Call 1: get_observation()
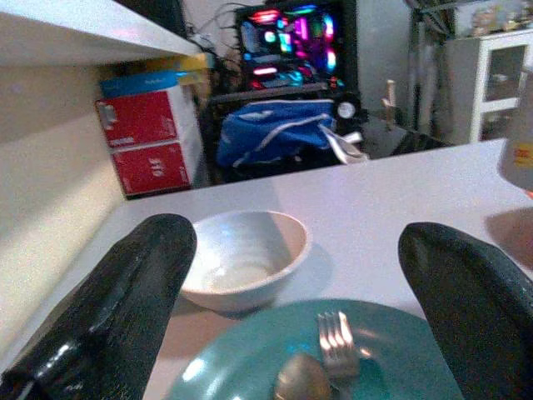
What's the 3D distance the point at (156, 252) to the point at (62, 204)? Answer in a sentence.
My estimate is 49.6 cm.
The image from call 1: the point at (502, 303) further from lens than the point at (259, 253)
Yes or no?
No.
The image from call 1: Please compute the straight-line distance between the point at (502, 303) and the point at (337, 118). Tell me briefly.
~97.4 cm
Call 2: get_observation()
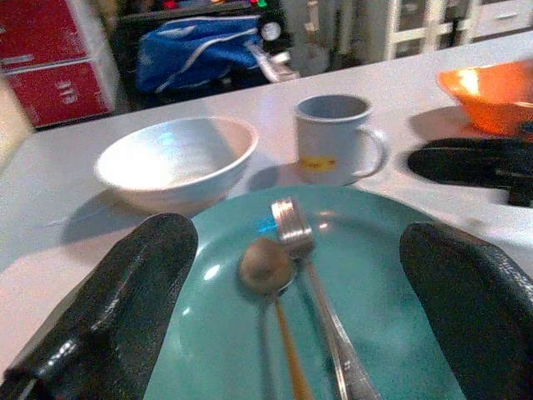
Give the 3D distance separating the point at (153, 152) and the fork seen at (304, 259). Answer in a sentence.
The distance is about 21.6 cm.
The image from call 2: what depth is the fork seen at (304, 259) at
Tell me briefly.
Around 24.8 cm.
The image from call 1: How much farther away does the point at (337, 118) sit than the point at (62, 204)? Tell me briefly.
49.8 cm, approximately.
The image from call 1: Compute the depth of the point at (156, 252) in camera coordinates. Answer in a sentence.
The point at (156, 252) sits about 7.7 cm away.
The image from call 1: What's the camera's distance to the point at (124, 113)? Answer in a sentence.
That's 67.4 cm.
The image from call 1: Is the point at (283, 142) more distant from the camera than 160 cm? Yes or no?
No.
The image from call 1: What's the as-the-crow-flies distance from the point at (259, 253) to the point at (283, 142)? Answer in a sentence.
The distance is about 41.5 cm.
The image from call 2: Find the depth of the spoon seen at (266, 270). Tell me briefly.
Somewhere near 24.2 cm.
